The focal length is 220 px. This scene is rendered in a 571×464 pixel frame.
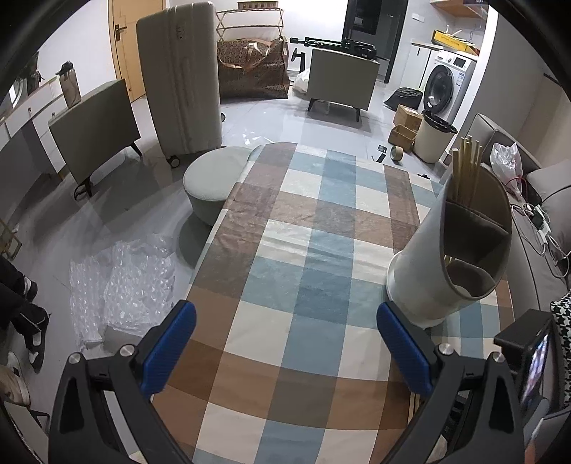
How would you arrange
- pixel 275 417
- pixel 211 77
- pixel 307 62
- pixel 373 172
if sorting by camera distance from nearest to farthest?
pixel 275 417, pixel 373 172, pixel 211 77, pixel 307 62

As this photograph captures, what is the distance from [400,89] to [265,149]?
6.660 ft

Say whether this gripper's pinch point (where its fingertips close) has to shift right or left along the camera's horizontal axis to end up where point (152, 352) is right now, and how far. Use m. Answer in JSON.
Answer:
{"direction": "left", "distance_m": 0.052}

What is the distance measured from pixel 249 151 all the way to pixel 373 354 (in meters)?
0.683

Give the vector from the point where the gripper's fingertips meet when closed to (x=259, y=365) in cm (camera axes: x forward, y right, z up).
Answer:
(7.8, -2.8, -9.6)

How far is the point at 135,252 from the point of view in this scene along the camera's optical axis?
635 millimetres

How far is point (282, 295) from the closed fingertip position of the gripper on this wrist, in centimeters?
12.9

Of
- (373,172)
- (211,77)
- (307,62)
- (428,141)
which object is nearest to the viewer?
(373,172)

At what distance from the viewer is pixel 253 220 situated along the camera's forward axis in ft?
1.034

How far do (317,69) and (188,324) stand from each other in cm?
151.0

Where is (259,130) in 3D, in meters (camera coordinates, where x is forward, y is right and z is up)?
(1.144, -0.150, 0.647)

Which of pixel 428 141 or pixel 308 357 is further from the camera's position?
pixel 428 141

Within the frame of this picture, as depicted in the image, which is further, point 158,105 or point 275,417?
point 158,105

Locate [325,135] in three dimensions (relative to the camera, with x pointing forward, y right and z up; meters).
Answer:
(1.165, 0.234, 0.629)

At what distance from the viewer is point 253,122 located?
120.3 cm

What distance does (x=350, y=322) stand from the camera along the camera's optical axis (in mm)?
242

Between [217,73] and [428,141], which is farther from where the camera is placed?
[428,141]

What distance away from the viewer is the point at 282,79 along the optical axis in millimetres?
1376

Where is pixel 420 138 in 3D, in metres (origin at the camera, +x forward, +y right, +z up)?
(1.071, 0.845, 0.654)

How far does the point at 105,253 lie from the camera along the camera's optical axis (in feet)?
2.014

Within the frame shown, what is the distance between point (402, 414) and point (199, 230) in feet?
2.398

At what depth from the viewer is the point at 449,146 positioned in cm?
108.7

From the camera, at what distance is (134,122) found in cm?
79.0

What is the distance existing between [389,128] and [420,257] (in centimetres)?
160.8

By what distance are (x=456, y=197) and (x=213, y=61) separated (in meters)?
0.850

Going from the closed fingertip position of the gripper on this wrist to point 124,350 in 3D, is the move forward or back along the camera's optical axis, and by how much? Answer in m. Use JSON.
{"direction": "back", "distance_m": 0.069}

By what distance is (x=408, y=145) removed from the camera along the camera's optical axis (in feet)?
3.745
